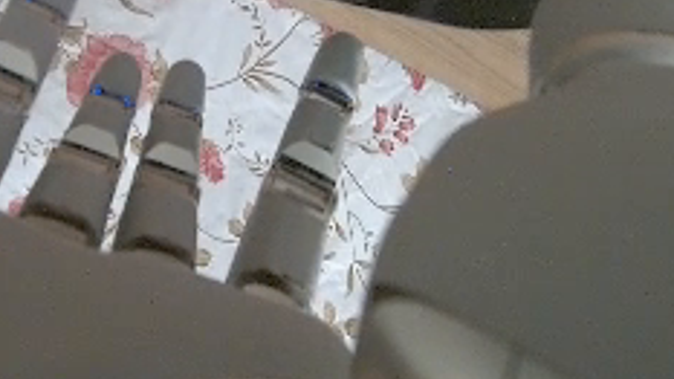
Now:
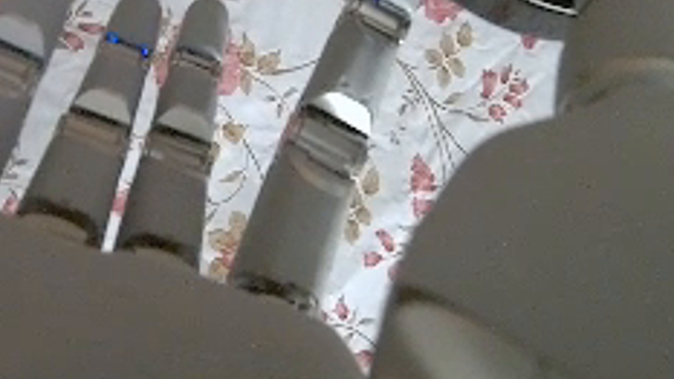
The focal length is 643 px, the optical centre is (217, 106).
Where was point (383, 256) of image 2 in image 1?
hidden
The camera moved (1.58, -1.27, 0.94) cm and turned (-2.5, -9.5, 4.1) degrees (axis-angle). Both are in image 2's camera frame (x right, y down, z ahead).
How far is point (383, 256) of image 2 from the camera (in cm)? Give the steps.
Match in image 1: hidden, so can't triangulate
Estimated depth ≈ 60.7 cm
